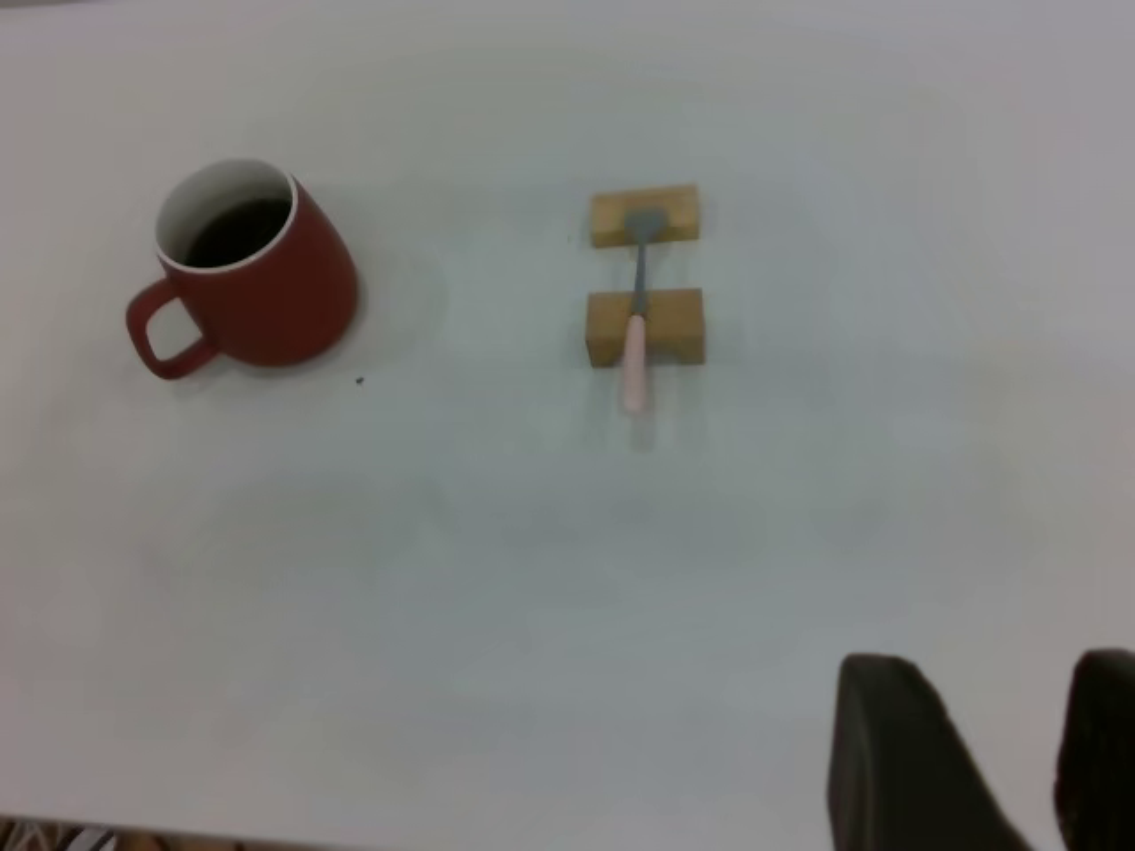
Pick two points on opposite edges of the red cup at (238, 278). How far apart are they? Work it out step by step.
True size ≈ 10.7 cm
Opposite edges: (225, 162), (248, 361)
Size in pixels = √((248 - 225)² + (361 - 162)²) = 200 px
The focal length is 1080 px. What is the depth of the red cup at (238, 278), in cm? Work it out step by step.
Distance from the camera = focal length · true size / size in pixels = 1080 · 10.7 / 200 = 57.8 cm
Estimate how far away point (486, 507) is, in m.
0.547
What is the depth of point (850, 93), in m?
0.652
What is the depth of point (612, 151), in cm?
65.6
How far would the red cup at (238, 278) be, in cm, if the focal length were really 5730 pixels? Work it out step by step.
Distance from the camera = focal length · true size / size in pixels = 5730 · 10.7 / 200 = 306.6 cm
